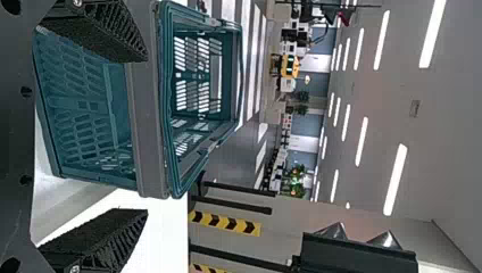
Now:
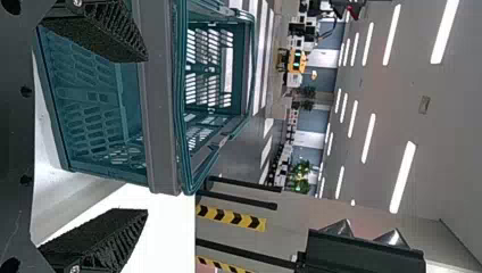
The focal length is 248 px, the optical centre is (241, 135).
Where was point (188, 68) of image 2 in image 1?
[178, 76]
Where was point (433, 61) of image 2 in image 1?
[422, 66]
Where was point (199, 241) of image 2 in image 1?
[194, 247]
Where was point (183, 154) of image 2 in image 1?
[170, 158]
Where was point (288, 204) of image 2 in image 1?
[282, 208]
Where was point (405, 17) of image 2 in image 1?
[394, 22]
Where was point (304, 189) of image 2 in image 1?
[299, 193]
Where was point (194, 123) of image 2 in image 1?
[185, 129]
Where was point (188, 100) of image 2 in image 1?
[178, 107]
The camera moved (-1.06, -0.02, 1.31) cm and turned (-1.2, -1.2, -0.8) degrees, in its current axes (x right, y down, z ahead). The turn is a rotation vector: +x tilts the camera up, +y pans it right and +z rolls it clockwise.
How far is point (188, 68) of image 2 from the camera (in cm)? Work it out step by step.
Same point in image 1: (178, 76)
Lens distortion: small
With the camera's turn undone = (178, 76) rotated by (1.2, 1.2, 0.8) degrees = (184, 70)
Parallax in x = 184 - 188 = -4 px, too small to triangulate
Depth ~ 51.3 cm
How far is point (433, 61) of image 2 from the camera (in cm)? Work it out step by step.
Same point in image 1: (422, 66)
Lens distortion: small
With the camera's turn undone = (422, 66) rotated by (1.2, 1.2, 0.8) degrees = (432, 62)
Parallax in x = 432 - 433 = -1 px, too small to triangulate
Depth ~ 339.3 cm
